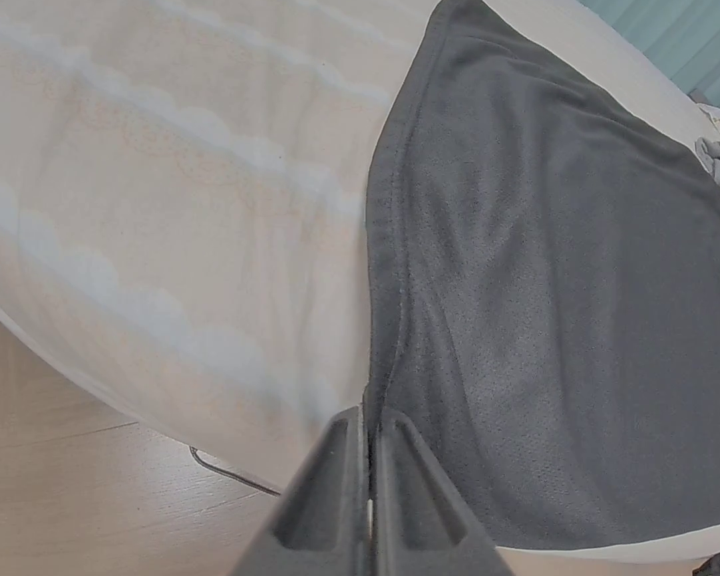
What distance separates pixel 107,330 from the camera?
Its depth is about 10.5 cm.
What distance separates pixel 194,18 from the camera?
Its depth is about 15.5 cm.
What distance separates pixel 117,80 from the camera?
Its depth is about 12.4 cm.
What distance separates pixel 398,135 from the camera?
Its depth is about 16.3 cm.
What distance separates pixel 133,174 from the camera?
Its depth is about 11.5 cm.
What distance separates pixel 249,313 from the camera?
Its depth is about 11.5 cm.
